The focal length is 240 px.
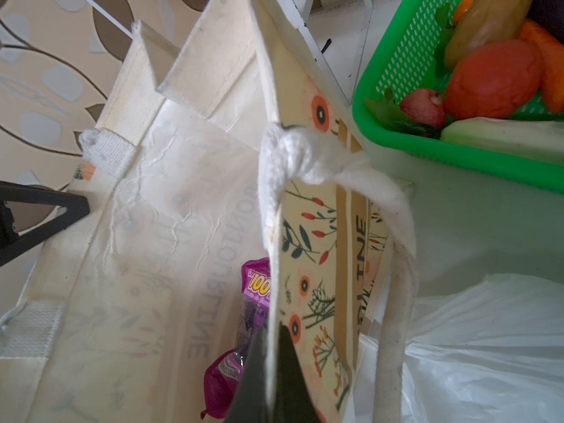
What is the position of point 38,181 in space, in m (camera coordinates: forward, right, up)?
(0.477, -0.518, 0.059)

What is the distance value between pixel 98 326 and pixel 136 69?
0.22m

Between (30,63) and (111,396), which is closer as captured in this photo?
(111,396)

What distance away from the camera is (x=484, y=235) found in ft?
0.84

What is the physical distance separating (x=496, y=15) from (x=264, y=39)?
315mm

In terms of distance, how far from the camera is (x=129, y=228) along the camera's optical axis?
227mm

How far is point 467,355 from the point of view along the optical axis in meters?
0.21

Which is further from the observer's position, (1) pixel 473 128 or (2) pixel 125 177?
(1) pixel 473 128

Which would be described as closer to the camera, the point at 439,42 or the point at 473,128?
the point at 473,128

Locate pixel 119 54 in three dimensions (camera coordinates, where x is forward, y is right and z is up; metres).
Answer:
(0.511, -0.369, 0.333)

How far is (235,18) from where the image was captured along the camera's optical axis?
0.12 meters

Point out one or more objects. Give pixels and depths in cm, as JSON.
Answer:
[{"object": "white plastic bag", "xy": [492, 348], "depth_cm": 20.2}]

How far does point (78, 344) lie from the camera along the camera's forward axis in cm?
21.1

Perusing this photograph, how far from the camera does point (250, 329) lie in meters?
0.24

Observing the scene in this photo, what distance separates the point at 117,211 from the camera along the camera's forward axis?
0.714ft

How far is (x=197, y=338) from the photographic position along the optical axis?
27.7 cm

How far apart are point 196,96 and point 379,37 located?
40.5 centimetres

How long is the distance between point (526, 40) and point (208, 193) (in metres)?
0.38
